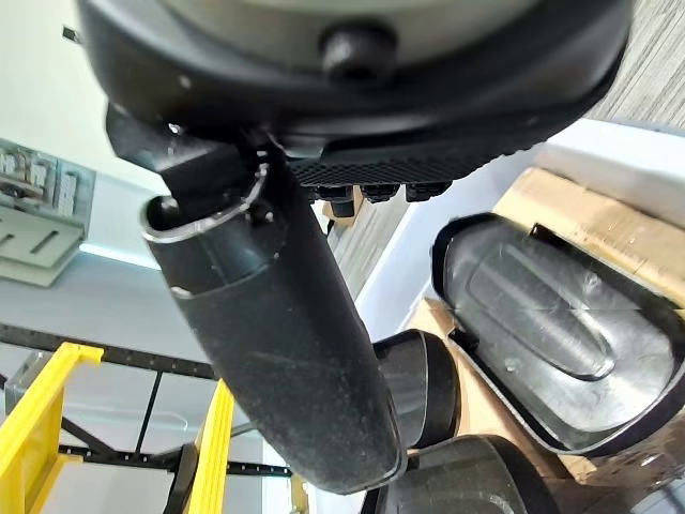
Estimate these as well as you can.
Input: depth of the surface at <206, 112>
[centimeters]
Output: 5.2 centimeters
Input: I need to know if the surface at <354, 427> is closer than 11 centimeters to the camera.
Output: yes
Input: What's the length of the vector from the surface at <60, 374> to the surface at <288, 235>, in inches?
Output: 38.5 inches
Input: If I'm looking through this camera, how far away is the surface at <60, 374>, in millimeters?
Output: 754 millimeters
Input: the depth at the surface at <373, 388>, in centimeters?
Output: 8.4 centimeters
